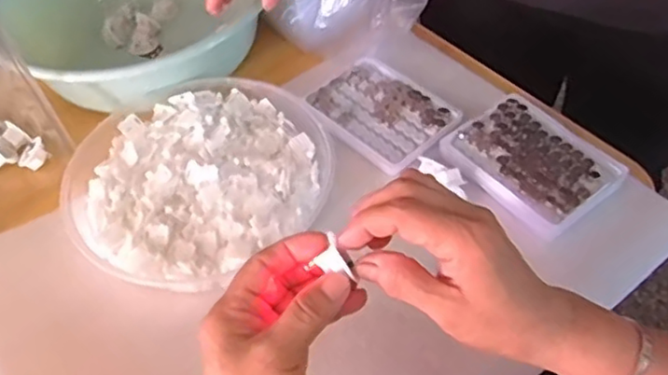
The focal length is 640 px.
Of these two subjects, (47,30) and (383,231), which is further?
(47,30)

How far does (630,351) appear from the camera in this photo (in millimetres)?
356

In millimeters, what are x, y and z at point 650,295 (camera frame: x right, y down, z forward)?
(636, 217, 1280)

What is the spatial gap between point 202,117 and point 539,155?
1.000ft

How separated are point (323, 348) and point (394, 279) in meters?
0.145

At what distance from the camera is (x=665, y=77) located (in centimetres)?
63.3

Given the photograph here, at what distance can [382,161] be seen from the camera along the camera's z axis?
57.0cm

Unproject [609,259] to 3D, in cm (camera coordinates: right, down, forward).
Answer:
(22.8, 6.0, 52.6)

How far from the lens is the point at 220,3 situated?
1.971 feet

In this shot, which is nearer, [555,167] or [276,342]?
[276,342]

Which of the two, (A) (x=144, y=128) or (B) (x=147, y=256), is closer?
(B) (x=147, y=256)

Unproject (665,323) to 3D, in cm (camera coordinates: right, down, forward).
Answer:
(65.6, 26.8, 125.9)

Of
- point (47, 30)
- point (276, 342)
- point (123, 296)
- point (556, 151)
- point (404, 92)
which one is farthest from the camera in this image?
point (47, 30)

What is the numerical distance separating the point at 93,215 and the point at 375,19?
0.315 meters

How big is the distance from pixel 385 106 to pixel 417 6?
0.116 meters

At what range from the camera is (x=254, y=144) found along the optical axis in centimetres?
57.4

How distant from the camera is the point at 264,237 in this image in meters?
0.516

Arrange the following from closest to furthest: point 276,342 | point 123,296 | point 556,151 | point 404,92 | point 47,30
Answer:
point 276,342 < point 123,296 < point 556,151 < point 404,92 < point 47,30

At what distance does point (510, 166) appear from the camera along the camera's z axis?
54.3 cm

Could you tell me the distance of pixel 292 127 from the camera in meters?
0.588

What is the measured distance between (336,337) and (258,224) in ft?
0.376

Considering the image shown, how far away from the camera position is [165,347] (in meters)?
0.481

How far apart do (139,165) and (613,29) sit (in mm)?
448
